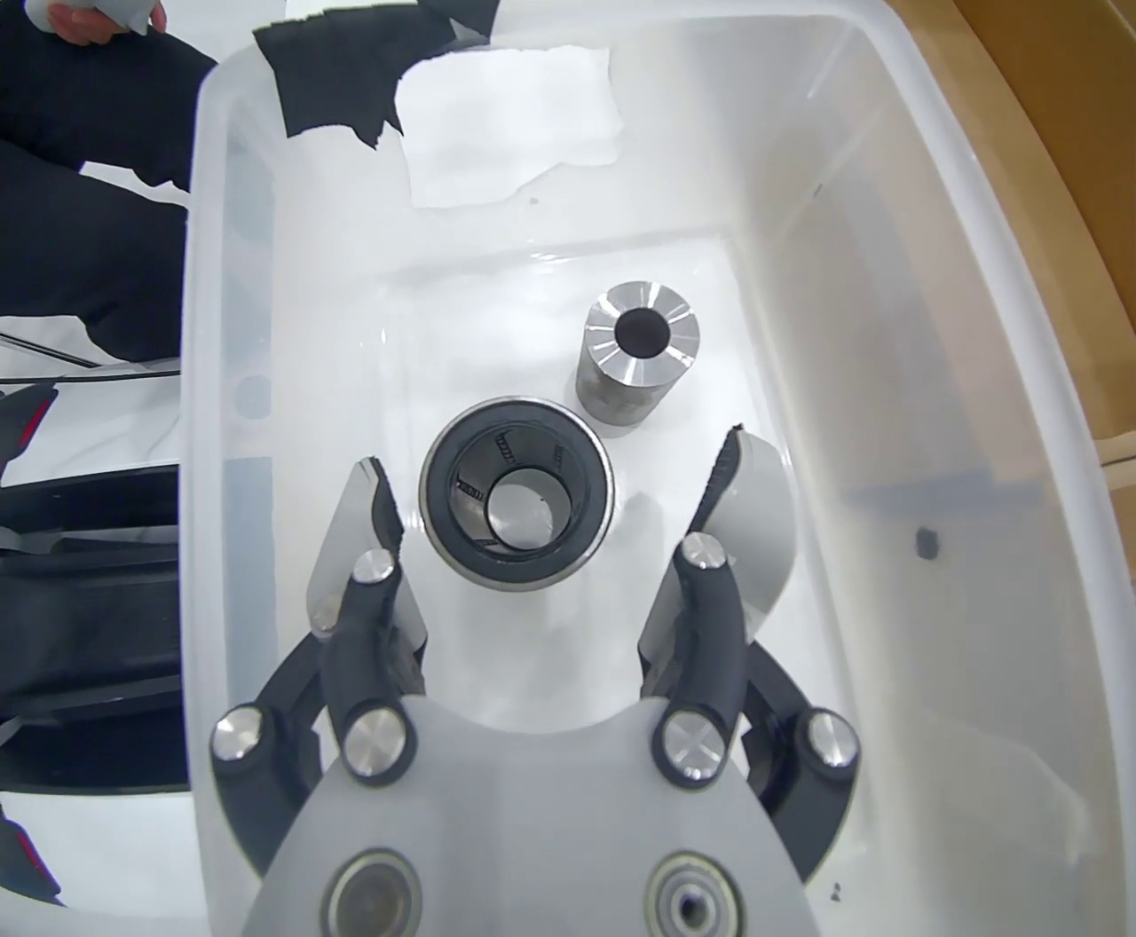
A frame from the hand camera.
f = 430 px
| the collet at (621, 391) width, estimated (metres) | 0.036 |
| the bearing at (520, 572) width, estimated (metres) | 0.051 |
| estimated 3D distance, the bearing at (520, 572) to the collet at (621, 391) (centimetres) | 6.9 |
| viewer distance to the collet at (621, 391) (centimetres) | 14.2 |
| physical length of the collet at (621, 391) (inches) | 2.2 |
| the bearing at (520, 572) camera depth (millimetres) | 106 |
